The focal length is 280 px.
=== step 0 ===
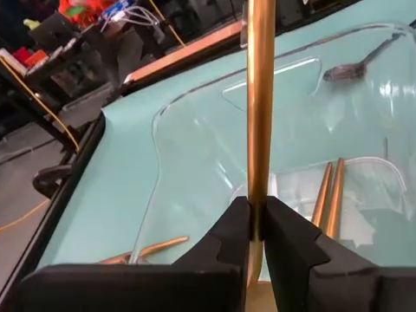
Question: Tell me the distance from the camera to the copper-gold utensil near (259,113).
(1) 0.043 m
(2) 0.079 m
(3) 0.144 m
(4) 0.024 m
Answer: 2

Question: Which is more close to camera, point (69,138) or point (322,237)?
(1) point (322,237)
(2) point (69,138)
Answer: 1

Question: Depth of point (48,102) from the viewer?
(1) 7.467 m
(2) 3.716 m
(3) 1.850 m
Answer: 2

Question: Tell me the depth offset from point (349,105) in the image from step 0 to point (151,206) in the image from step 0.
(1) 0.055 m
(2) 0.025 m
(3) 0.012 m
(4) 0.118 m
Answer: 1

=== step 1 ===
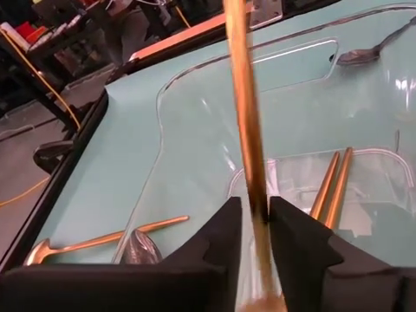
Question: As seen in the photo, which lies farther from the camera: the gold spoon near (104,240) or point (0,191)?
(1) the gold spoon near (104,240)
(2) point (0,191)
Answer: 2

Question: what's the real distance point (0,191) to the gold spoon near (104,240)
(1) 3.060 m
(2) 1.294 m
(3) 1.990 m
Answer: 1

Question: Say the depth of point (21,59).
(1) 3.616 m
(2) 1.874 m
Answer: 2

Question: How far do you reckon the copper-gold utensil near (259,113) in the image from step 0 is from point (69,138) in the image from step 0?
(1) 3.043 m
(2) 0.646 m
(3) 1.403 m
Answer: 1

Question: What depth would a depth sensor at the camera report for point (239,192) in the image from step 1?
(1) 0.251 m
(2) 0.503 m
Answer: 1

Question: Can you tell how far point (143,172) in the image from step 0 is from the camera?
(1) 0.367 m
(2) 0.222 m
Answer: 1

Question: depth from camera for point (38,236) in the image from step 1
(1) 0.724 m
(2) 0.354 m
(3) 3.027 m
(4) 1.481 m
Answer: 2

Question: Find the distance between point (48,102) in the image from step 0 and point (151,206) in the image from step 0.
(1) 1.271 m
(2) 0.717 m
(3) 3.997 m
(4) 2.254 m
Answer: 3

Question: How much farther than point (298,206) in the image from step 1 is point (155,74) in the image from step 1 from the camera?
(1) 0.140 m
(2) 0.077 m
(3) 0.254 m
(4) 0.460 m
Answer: 3

